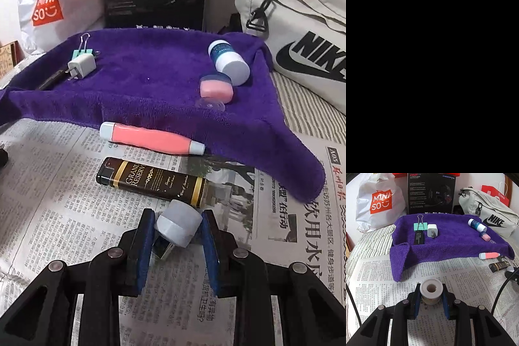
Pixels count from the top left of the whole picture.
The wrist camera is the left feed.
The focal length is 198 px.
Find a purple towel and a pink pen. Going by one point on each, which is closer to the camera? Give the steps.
Purple towel: pixel (141, 85), depth ≈ 21.2 cm
Pink pen: pixel (150, 139), depth ≈ 15.1 cm
Comparison: 15.1 < 21.2
Answer: pink pen
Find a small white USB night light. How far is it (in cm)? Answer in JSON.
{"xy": [178, 224], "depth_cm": 10.5}
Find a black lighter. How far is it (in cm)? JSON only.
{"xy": [153, 182], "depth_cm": 13.3}
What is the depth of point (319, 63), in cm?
19.1
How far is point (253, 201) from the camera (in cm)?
13.6
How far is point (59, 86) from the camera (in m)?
0.22
